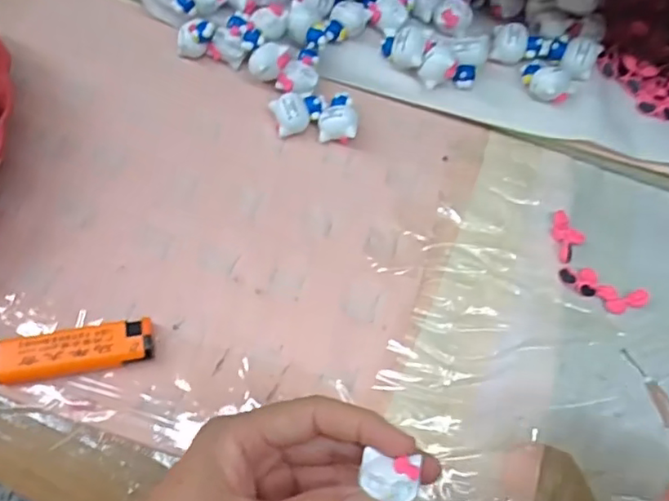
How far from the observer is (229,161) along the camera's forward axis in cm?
37.6

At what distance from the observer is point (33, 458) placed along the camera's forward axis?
0.966 feet

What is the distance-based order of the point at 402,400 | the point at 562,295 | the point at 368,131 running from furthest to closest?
the point at 368,131 → the point at 562,295 → the point at 402,400

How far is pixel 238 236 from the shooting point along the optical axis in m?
0.353

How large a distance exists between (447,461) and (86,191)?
0.264 meters

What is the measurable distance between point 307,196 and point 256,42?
0.109 metres

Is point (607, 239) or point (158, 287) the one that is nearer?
point (158, 287)

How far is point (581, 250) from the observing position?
367mm

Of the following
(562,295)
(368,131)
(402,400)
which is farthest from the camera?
(368,131)

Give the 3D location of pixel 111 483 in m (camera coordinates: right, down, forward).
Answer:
(-0.113, 0.118, 0.291)

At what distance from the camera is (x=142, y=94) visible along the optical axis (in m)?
0.397

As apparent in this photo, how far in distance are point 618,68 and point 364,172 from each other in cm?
18.8

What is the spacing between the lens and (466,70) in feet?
1.270

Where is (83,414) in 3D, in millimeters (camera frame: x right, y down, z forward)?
(-133, 87, 304)

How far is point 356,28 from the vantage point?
1.291 feet

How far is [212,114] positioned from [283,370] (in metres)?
0.181

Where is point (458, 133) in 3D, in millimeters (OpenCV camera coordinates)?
(83, -79, 397)

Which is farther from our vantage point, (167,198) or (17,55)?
(17,55)

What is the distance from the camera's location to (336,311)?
339mm

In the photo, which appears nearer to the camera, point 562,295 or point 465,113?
point 562,295

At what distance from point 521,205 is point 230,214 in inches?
7.23

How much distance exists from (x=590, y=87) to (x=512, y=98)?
0.175 feet

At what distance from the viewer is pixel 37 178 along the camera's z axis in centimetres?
35.7
